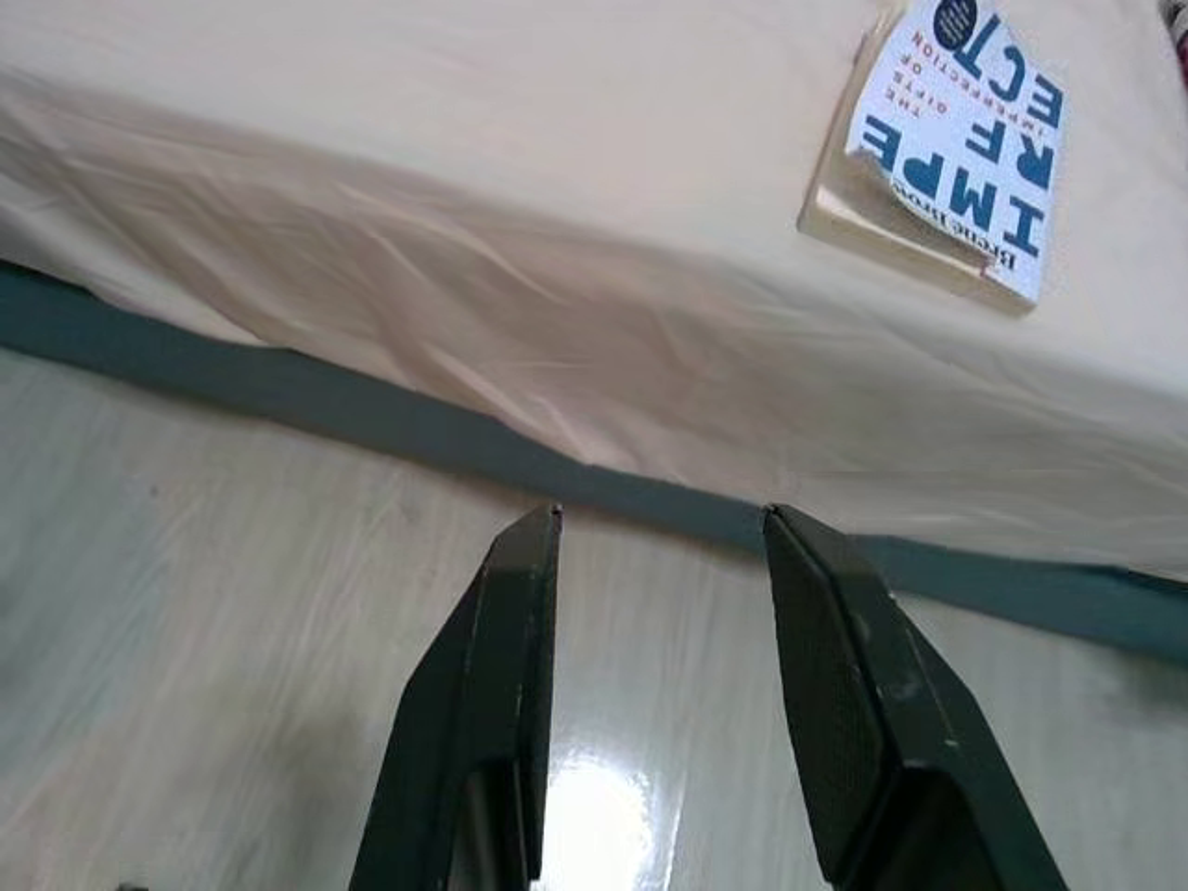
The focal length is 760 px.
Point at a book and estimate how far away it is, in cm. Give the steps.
Position in the image: (951, 140)
Edges: (841, 96), (1057, 180)
Span in the image = sqrt((1057 - 841)^2 + (180 - 96)^2) = 232 px
Actual span: about 14.8 cm
Distance from the camera = focal length * actual span / span in the image = 760 * 14.8 / 232 = 48.5 cm
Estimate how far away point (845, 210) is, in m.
0.445
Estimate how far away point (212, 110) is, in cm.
45.6
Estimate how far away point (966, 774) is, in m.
0.065
